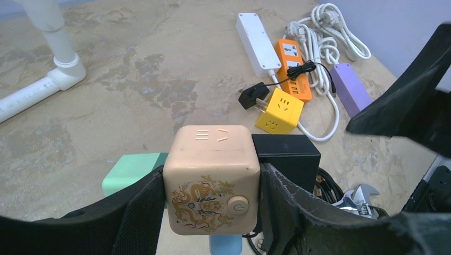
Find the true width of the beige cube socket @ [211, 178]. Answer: Around 5.4 cm across.
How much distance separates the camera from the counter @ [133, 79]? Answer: 40.9 cm from the camera.
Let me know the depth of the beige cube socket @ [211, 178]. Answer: Roughly 12.8 cm.
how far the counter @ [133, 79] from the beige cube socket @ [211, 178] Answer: Roughly 34.5 cm in a straight line.
